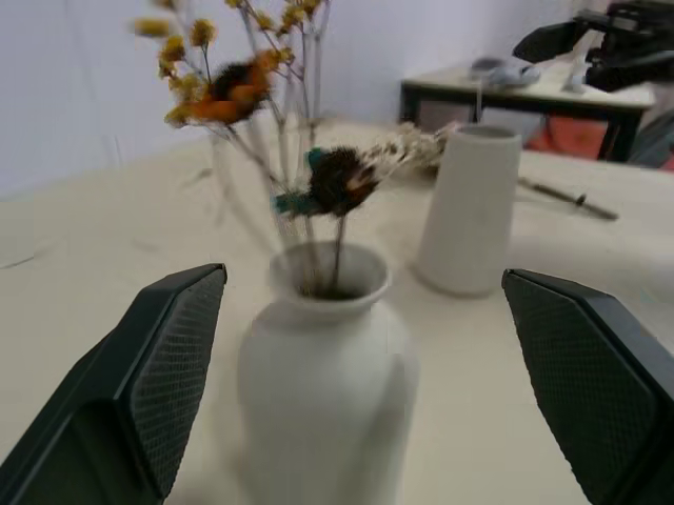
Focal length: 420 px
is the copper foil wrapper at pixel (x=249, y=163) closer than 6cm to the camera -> no copper foil wrapper in this image
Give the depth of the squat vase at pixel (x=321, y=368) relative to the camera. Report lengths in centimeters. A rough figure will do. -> 15
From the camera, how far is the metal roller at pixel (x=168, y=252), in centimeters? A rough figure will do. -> not in view
